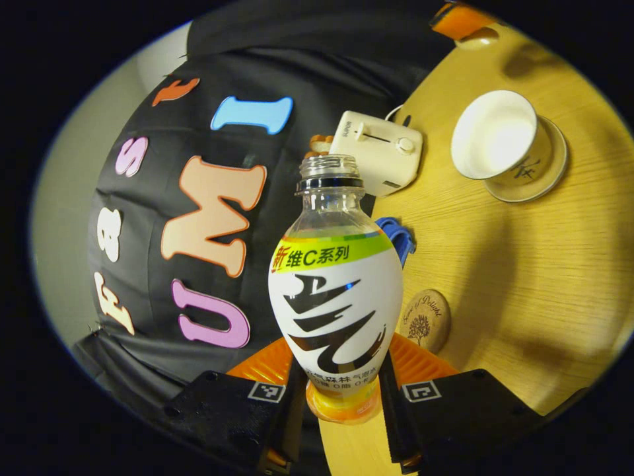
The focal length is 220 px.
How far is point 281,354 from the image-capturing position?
0.10 meters

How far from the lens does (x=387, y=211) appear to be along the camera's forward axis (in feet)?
1.55

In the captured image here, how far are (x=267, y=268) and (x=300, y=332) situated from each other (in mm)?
608

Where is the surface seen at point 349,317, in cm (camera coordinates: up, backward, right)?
(-3.2, -6.8, 1.1)

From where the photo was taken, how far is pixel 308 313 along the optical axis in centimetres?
7.1

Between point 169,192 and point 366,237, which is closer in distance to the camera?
point 366,237

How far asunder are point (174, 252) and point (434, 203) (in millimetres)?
786

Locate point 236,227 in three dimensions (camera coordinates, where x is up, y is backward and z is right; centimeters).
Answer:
(3.9, -63.4, -25.4)

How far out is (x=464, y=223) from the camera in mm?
186

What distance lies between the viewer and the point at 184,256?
0.65m

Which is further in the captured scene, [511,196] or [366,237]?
[511,196]

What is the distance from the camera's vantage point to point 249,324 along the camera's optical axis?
26.62 inches

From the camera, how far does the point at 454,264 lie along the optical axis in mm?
188

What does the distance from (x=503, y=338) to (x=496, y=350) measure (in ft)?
0.04

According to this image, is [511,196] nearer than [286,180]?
Yes

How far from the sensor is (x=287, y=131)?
616mm

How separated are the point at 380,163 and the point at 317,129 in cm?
38.9
